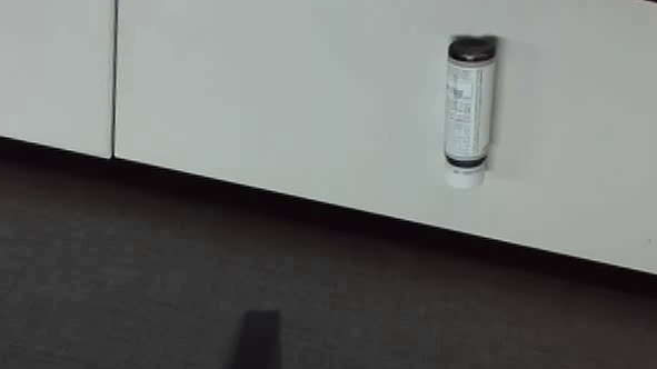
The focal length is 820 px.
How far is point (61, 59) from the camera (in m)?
0.445
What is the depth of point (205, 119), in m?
0.459
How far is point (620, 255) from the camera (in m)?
0.489
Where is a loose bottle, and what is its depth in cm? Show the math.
Location: (469, 107)
Edges: (463, 188), (473, 36)
Size in the image = sqrt((473 - 463)**2 + (188 - 36)**2) = 152 px
Real size ~ 8.1 cm
Distance from the camera = focal length * real size / size in the image = 820 * 8.1 / 152 = 43.7 cm
